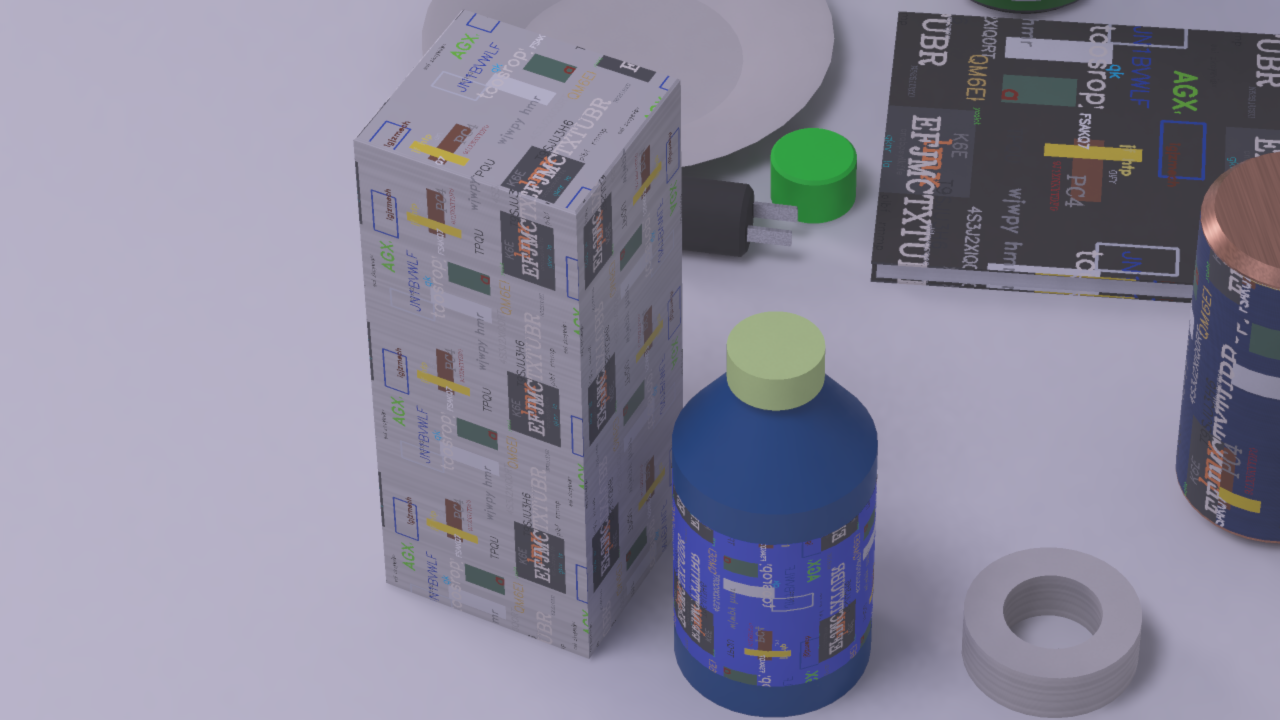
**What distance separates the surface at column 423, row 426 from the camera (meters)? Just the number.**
1.43

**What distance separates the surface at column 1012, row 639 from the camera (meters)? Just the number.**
1.44

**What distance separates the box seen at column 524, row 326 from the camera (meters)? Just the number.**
1.37

